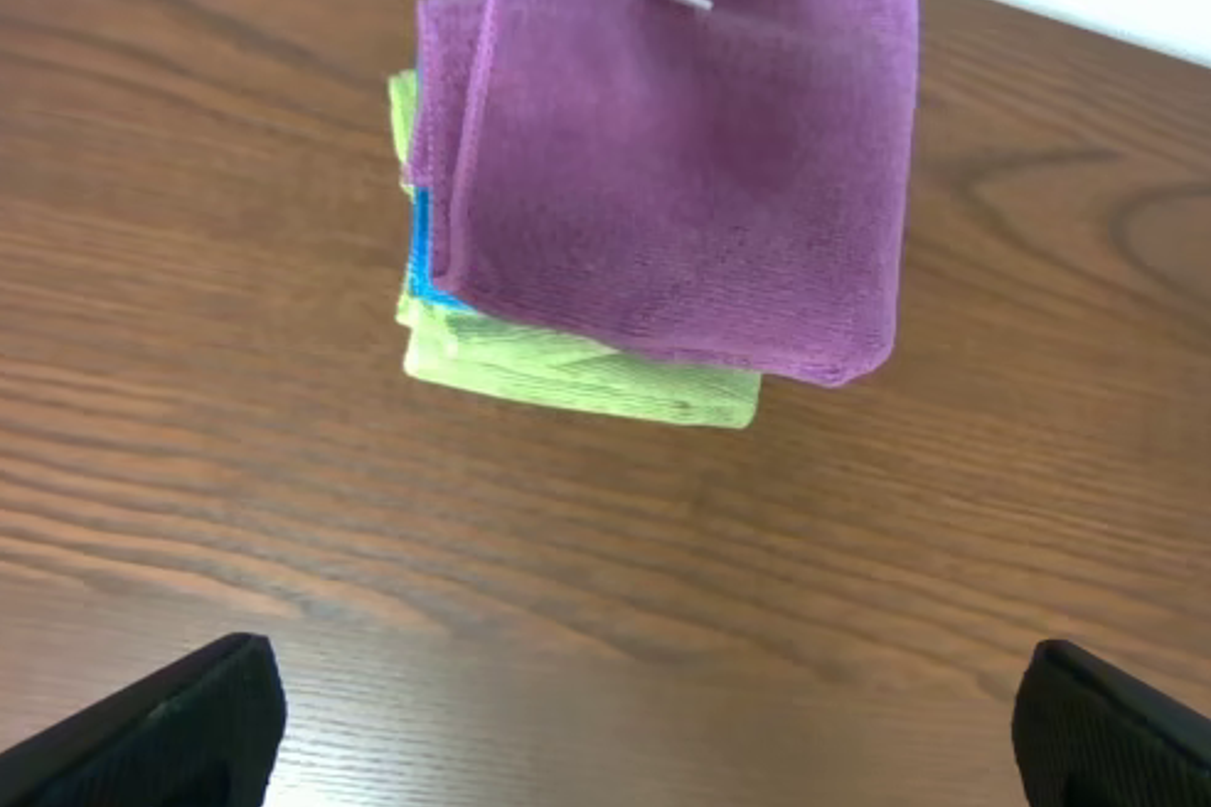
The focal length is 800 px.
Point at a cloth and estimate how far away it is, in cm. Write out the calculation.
Location: (670, 200)
Edge pixels: (431, 167), (907, 167)
Apparent span = 907 - 431 = 476 px
Physical span ≈ 14.3 cm
Distance from the camera = focal length * physical span / apparent span = 800 * 14.3 / 476 = 24.0 cm
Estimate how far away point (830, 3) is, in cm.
24.9
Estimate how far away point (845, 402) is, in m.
0.373
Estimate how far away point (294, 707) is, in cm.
31.2
